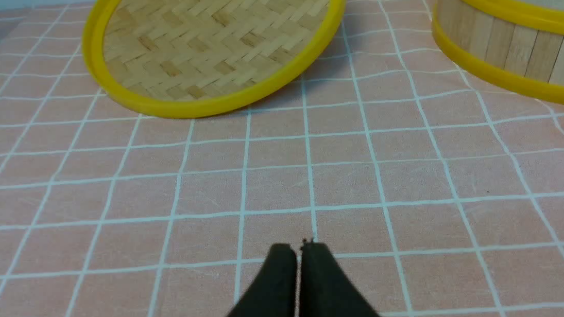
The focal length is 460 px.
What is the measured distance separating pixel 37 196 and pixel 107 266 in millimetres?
90

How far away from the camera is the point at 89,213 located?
12.39 inches

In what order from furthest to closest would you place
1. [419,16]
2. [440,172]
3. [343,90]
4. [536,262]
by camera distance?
[419,16] > [343,90] > [440,172] > [536,262]

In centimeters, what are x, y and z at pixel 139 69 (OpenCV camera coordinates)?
(-13.1, -8.2, 43.0)

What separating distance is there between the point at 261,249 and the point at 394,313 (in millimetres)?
85

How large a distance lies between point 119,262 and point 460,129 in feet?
0.859

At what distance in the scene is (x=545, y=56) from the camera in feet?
1.183

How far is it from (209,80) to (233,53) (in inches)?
1.50

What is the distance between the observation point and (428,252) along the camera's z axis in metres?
0.277

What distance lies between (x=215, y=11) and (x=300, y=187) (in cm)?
23.4

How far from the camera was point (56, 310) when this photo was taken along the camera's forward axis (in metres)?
0.261

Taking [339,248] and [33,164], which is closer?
[339,248]

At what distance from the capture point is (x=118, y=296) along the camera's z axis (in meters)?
0.265

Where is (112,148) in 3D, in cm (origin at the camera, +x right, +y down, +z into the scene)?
(-13.2, -0.8, 36.4)

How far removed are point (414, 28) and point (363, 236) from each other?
281mm

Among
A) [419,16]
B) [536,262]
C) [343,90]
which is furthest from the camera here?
[419,16]

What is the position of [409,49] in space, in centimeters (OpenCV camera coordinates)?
(12.3, -10.6, 45.2)

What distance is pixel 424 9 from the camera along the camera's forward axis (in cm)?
51.1

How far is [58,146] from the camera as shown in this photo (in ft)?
1.210

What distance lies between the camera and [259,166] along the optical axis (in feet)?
1.115

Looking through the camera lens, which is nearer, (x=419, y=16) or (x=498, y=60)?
(x=498, y=60)

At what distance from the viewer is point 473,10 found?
38.9 centimetres

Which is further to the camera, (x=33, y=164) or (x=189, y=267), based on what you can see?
(x=33, y=164)
